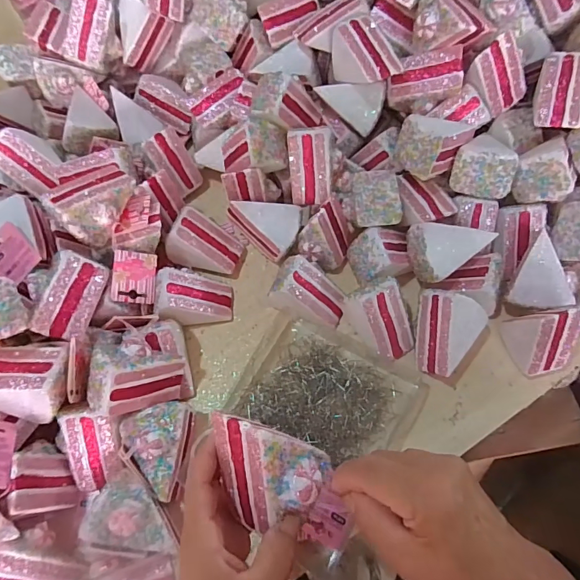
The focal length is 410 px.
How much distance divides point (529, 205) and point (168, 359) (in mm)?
462

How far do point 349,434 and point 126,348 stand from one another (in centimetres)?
25.0

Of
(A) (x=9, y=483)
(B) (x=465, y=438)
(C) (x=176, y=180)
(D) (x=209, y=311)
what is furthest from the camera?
(C) (x=176, y=180)

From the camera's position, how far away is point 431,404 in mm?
462

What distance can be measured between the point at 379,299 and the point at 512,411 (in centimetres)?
20.1

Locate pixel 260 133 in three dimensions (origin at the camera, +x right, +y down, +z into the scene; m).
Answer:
(-0.036, -0.190, 0.508)

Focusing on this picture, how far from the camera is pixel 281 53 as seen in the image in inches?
22.55

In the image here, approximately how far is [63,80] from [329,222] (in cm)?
46.1

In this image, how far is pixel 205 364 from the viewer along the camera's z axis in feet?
1.65

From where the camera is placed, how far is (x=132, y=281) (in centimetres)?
49.1

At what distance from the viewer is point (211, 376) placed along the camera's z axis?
1.632 feet

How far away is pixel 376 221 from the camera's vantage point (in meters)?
0.49

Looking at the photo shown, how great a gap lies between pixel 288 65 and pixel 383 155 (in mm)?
181

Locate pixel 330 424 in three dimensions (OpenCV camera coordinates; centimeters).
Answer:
(4.5, 14.7, 44.9)

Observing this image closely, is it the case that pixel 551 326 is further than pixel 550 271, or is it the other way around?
pixel 550 271

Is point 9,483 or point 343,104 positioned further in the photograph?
point 343,104

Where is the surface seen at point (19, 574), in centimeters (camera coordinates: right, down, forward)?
(-24.1, 25.4, 37.9)

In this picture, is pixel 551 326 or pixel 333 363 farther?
pixel 333 363

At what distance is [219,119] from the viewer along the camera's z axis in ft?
1.93

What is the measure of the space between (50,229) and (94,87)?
0.26 metres

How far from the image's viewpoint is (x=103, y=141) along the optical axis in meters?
0.59

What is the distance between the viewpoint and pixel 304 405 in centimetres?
46.3

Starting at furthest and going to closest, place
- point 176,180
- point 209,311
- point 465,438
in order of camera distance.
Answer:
1. point 176,180
2. point 209,311
3. point 465,438
